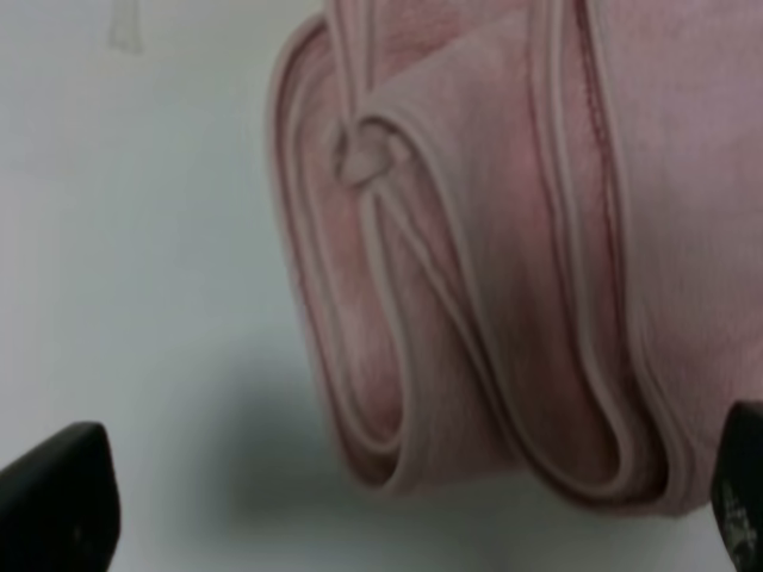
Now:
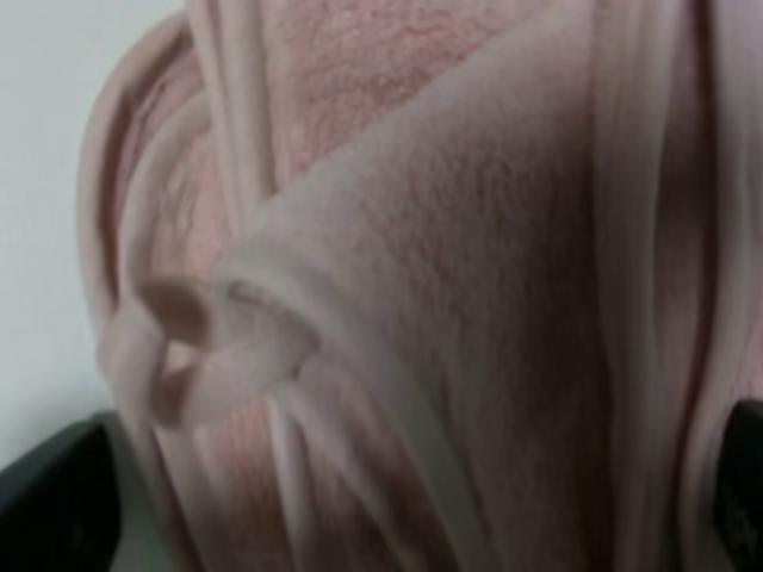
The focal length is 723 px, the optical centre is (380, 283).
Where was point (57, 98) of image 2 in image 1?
[236, 44]
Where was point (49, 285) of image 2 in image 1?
[229, 140]
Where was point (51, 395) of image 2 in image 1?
[227, 199]
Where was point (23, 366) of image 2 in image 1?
[213, 183]
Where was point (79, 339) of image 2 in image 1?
[242, 170]
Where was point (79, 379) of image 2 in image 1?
[241, 192]
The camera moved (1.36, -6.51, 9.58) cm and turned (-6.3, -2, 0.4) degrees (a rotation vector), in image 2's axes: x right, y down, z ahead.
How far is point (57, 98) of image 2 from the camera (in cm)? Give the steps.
Match in image 1: (236, 44)
Lens distortion: small
Without the rotation = (236, 44) rotated by (6.3, 2, -0.4) degrees = (254, -45)
Parallax in x = 254 - 57 = 197 px
Pixels from centre = 254 - 380 = -126 px
Depth = (focal length * move right - pixels from centre * move ahead) / parallax = (723 * 1.36 - (-126) * 9.58) / 197 = (983.28 - (-1207.08)) / 197 = 2190.36 / 197 = 11.1 cm
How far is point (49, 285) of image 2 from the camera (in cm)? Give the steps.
Match in image 1: (229, 140)
Lens distortion: small
Without the rotation = (229, 140) rotated by (6.3, 2, -0.4) degrees = (250, 57)
Parallax in y = 57 - 285 = -228 px
Pixels from centre = 57 - 283 = -226 px
Depth = (focal length * move down - pixels from centre * move ahead) / parallax = (723 * (-6.51) - (-226) * 9.58) / (-228) = (-4706.73 - (-2165.08)) / (-228) = -2541.65 / (-228) = 11.1 cm
